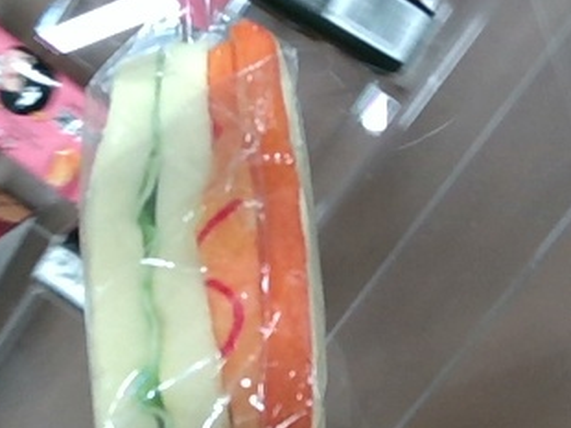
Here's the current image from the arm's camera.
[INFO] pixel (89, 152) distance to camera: 16 cm
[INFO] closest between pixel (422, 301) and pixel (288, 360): pixel (288, 360)
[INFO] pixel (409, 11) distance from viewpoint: 26 cm
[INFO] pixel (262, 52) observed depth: 17 cm
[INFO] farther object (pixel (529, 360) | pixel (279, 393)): pixel (529, 360)
